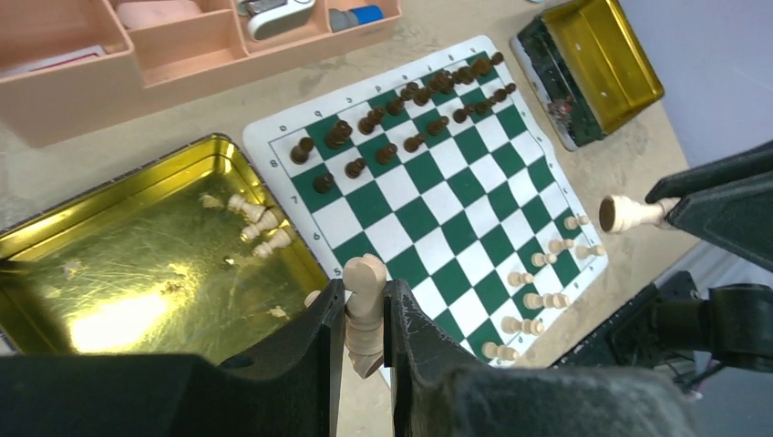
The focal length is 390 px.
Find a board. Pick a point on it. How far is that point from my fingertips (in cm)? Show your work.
Where the fingertips would meet: at (371, 288), depth ≈ 14.8 cm
Board: at (455, 209), depth ≈ 41.6 cm
Forward = object depth - fingertip depth = 41.6 - 14.8 = 26.8 cm
Right of the fingertips ≈ 7.4 cm
Down from the fingertips ≈ -3.8 cm
Straight-line distance = sqrt(forward^2 + right^2 + down^2) = sqrt(26.8^2 + 7.4^2 + (-3.8)^2) = 28.1 cm
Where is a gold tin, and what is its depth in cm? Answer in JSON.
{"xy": [146, 281], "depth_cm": 28.6}
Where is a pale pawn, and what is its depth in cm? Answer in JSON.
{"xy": [280, 240], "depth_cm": 31.7}
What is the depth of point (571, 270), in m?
0.473
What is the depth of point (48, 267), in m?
0.263
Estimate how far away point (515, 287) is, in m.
0.432
